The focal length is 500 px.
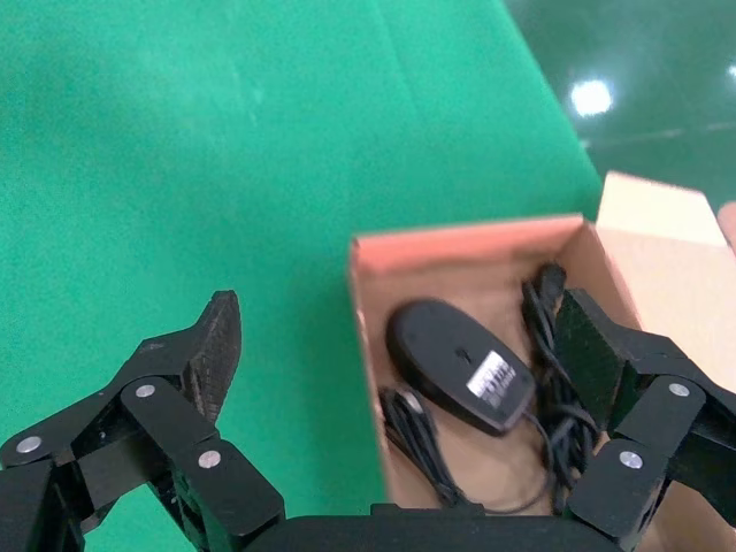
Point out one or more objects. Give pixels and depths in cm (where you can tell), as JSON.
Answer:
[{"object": "power cord", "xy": [558, 392]}, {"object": "box", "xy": [454, 244], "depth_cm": 36.4}, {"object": "mouse", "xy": [461, 363], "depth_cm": 33.7}]

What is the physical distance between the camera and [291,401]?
1.087ft

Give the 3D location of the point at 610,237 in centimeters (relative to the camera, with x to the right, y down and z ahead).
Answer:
(18.2, -2.9, 37.6)

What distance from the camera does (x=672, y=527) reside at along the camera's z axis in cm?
30.1

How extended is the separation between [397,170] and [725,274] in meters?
0.290

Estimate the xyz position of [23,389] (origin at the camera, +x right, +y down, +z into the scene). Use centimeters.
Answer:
(-21.9, 7.2, 31.6)

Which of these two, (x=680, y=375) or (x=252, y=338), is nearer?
(x=680, y=375)

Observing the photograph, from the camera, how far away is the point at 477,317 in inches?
14.73

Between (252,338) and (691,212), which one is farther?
(691,212)

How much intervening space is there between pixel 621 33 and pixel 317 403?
0.563 meters

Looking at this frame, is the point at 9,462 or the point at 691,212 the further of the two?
the point at 691,212

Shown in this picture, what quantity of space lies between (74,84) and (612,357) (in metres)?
0.498

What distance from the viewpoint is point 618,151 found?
1.623 ft

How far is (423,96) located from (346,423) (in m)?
0.326

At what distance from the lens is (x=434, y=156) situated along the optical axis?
45.6 centimetres

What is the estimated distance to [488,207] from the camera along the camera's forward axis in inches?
17.10

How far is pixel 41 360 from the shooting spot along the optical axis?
0.326m

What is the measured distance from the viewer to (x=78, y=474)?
0.295 ft
